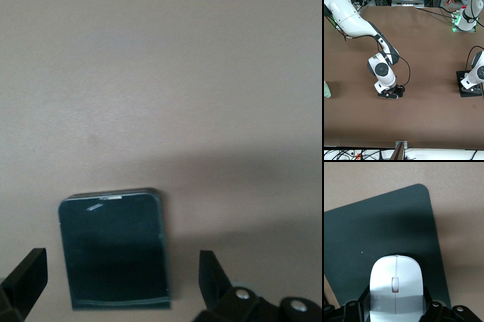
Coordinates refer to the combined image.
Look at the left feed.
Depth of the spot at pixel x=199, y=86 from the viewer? 18.0 centimeters
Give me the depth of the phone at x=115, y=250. 17.9 centimeters
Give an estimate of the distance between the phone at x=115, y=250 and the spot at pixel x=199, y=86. 12.8 centimeters
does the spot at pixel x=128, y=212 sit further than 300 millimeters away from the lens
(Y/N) N
